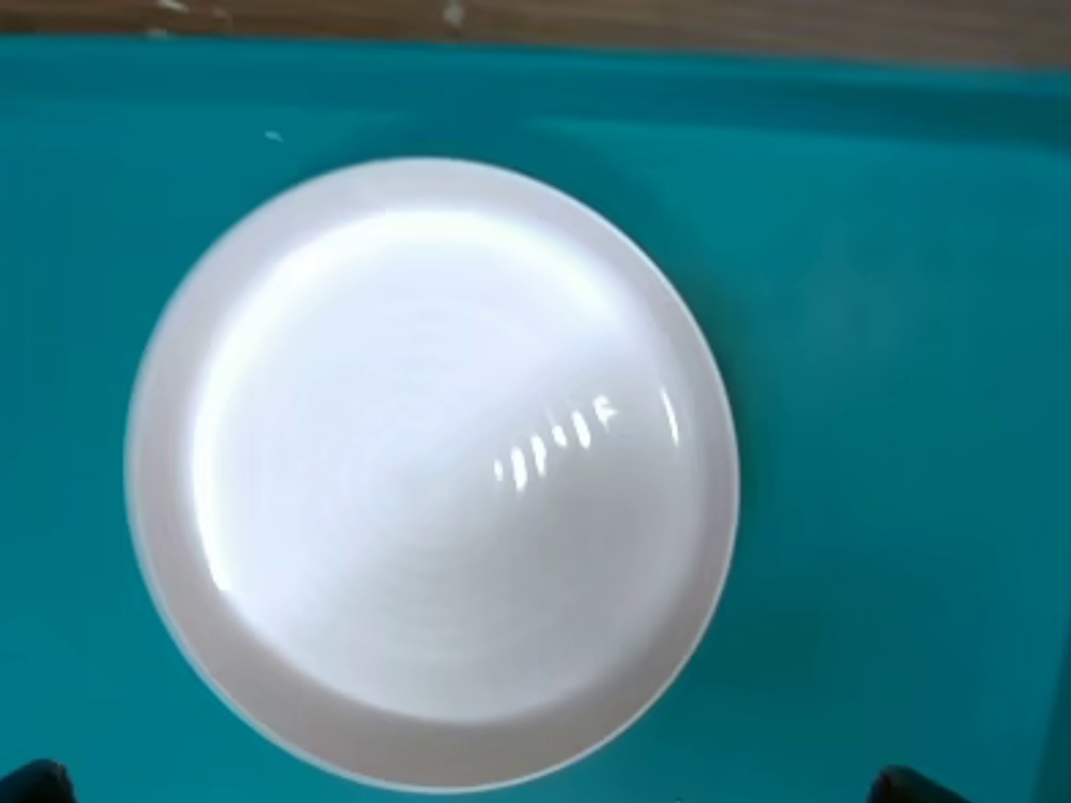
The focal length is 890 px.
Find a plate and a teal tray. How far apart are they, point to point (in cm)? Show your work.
Plate: at (433, 460), depth ~ 27.8 cm
Teal tray: at (943, 236), depth ~ 24.0 cm
Difference in the image plane ~ 15.3 cm
Depth difference = 27.8 - 24.0 = 3.8 cm
Straight-line distance = sqrt(difference in the image plane**2 + depth difference**2) = sqrt(15.3**2 + 3.8**2) = 15.8 cm
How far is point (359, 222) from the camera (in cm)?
27.0
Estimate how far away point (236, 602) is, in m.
0.30
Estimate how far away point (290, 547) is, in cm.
29.2
